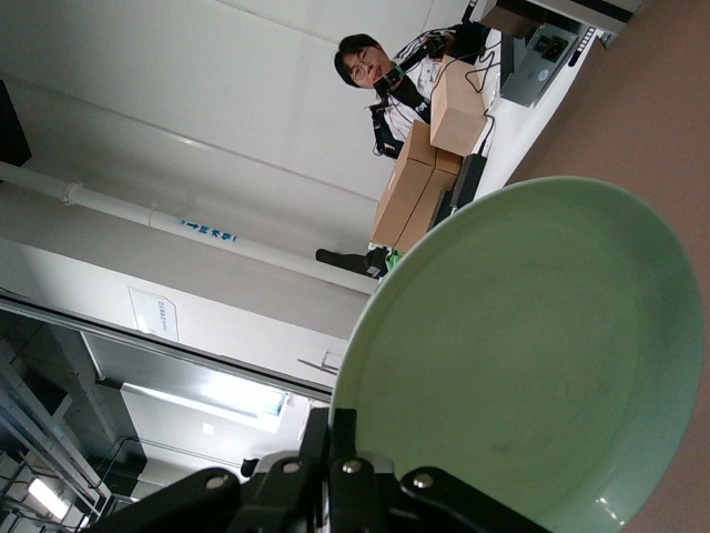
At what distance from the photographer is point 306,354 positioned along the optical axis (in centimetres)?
302.5

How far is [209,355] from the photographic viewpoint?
130.9 cm

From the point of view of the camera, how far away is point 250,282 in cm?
291.7

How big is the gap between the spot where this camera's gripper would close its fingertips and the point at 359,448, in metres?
0.013

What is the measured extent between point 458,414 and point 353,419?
0.046m

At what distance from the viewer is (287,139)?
102.11 inches

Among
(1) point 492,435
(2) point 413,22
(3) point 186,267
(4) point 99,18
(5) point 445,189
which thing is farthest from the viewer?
(3) point 186,267

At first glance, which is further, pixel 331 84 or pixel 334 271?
pixel 334 271

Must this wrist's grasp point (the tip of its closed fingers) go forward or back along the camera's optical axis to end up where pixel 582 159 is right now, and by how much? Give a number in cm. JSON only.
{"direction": "forward", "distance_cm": 29.8}

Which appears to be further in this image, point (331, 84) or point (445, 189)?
point (331, 84)

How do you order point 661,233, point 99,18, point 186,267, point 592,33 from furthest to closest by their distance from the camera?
point 186,267, point 99,18, point 592,33, point 661,233

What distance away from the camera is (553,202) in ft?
0.489

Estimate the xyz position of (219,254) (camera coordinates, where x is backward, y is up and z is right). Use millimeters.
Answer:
(-2964, 114, -961)

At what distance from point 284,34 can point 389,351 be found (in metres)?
2.414

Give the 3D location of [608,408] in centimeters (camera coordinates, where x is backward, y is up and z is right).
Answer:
(-18.1, -5.8, 10.6)

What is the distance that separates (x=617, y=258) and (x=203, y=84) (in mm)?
2707

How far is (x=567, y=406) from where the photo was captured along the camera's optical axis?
18.0 cm

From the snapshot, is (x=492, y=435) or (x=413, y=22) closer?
(x=492, y=435)

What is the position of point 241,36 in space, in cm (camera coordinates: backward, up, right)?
(-223.2, 123.0, -61.3)

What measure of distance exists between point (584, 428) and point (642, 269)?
0.233ft

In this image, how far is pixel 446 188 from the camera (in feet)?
3.289

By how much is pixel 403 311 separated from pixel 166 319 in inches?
126.75

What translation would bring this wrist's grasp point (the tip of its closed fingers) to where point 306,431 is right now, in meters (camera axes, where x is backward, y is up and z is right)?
(0.022, 0.009, -0.007)

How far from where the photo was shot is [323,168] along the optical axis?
269.1 centimetres

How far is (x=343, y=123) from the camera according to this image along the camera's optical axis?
2.468 metres

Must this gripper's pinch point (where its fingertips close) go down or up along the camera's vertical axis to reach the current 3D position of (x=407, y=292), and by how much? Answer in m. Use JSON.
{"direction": "up", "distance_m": 0.055}

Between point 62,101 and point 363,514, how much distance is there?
3394 mm
